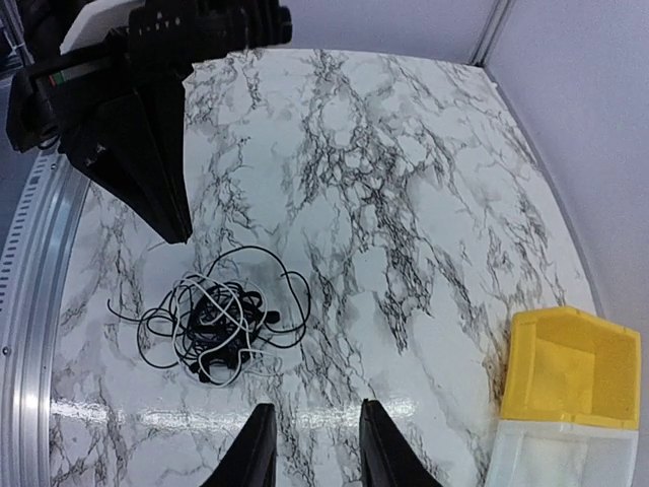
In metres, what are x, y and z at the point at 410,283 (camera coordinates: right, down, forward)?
(0.106, 0.048, 0.383)

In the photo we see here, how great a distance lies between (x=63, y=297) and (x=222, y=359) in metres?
0.212

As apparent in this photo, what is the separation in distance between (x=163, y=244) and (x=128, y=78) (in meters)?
0.278

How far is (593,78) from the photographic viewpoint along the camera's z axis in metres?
0.382

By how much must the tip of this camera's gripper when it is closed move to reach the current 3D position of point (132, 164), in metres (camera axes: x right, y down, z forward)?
(-0.084, -0.086, 0.047)

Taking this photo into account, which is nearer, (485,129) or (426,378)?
(426,378)

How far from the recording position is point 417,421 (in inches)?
12.23

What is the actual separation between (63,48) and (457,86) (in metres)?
0.644

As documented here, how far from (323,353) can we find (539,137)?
0.540 metres

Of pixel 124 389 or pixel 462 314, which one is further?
pixel 462 314

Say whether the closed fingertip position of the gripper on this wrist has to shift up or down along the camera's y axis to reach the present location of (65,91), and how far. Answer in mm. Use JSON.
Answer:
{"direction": "up", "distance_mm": 112}

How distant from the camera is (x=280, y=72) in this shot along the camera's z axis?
548 mm

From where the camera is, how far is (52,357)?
0.298 m

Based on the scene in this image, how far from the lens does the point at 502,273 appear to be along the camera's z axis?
1.317 ft

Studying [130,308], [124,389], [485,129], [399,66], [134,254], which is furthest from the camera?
[399,66]

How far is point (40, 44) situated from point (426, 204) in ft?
1.411

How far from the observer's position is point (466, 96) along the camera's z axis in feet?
1.880

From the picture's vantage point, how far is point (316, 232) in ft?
1.323

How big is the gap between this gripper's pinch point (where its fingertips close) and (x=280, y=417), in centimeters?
24.2

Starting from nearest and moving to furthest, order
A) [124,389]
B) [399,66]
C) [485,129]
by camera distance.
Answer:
[124,389]
[485,129]
[399,66]

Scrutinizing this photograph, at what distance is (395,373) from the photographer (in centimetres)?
33.4

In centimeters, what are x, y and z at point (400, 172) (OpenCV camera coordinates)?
(11.4, -9.2, 46.1)

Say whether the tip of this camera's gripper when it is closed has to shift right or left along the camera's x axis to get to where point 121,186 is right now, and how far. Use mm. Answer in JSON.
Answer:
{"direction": "left", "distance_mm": 108}

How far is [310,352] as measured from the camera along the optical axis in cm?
33.7

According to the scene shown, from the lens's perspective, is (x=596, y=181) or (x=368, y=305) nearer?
(x=368, y=305)

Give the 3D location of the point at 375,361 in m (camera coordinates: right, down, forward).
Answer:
(0.060, 0.122, 0.338)

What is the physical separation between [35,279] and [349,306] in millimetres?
384
